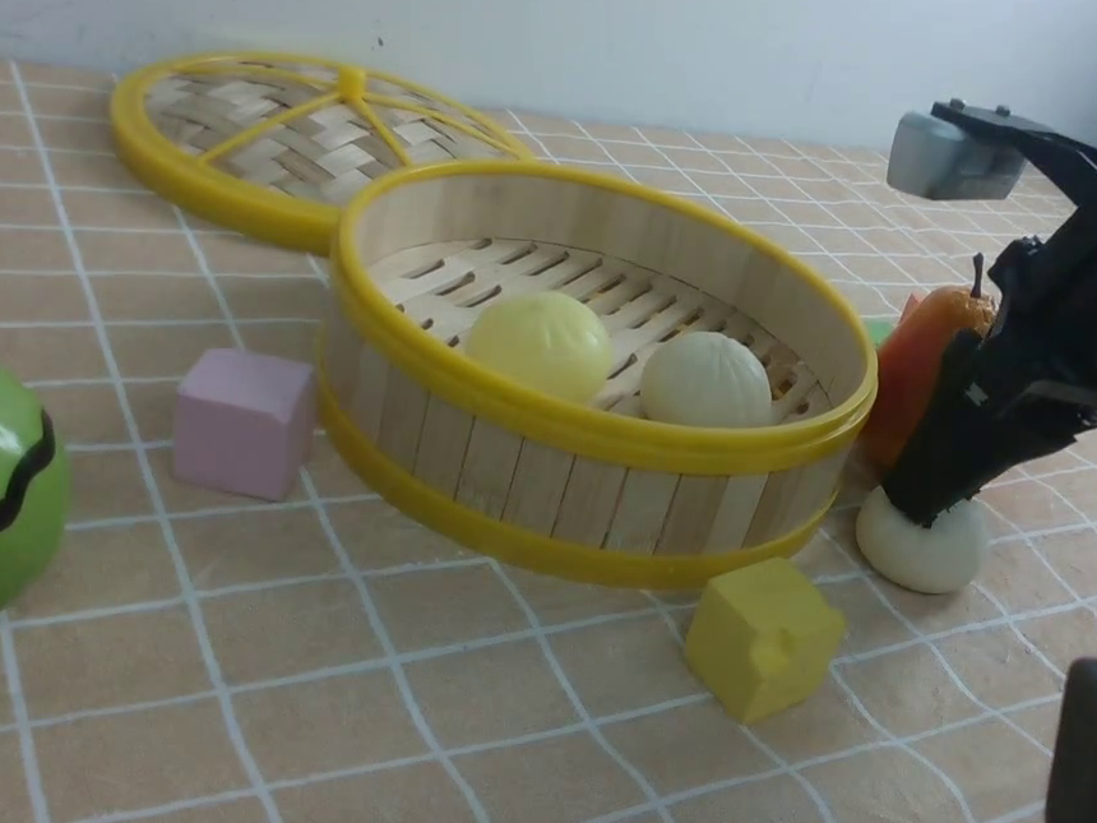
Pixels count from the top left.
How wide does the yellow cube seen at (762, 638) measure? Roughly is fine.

About 5 cm.

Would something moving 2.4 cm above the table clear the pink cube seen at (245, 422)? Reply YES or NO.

NO.

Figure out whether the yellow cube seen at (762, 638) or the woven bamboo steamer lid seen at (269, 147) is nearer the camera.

The yellow cube.

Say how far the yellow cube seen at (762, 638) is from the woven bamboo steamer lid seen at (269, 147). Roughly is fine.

About 37 cm.

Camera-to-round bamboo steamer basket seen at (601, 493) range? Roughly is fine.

About 38 cm.

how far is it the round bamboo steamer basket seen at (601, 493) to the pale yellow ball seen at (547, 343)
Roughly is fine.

About 6 cm.

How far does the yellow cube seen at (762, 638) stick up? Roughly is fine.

About 3 cm.

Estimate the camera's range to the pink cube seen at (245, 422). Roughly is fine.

About 37 cm.

